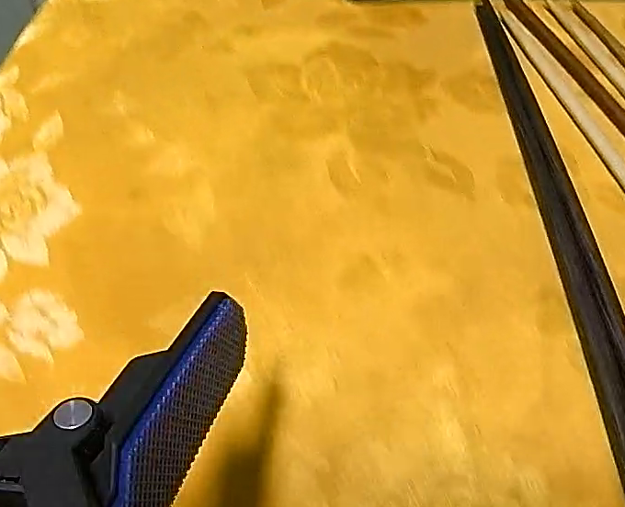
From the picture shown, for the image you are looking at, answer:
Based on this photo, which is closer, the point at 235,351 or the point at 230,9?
the point at 235,351

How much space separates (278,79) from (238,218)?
77mm

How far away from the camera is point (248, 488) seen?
0.457 feet

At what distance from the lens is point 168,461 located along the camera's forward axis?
0.294ft

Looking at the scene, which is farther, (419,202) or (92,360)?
(419,202)

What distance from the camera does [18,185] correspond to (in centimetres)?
21.5

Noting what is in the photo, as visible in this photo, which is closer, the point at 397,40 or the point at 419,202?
the point at 419,202

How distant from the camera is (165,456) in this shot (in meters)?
0.09

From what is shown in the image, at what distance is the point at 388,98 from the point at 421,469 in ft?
0.48

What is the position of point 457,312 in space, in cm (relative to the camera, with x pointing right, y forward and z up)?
(4.2, 16.1, -1.8)

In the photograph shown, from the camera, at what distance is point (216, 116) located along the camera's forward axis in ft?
0.74

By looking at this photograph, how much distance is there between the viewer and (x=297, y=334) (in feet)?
0.54

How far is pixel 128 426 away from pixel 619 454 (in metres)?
0.12

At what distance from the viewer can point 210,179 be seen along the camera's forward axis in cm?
20.4

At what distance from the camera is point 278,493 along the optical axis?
137mm

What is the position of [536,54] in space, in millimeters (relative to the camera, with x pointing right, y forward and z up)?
(98, 224, 87)

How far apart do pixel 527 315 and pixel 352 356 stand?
0.171 ft

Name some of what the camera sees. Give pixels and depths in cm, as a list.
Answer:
- yellow-clothed bench (231, 134): 21.8 cm
